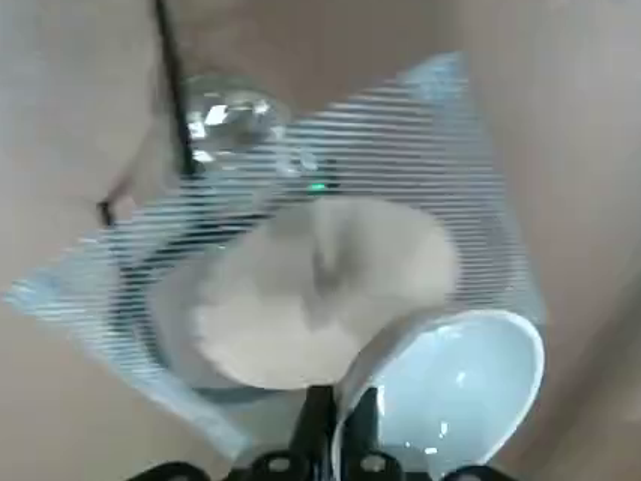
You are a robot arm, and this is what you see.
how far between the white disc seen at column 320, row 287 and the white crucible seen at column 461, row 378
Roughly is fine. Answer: 5 cm
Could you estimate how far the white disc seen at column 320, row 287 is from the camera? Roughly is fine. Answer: 18 cm
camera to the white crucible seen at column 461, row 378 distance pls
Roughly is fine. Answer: 16 cm
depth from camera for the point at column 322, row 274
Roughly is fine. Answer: 17 cm
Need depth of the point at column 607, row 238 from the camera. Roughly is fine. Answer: 41 cm
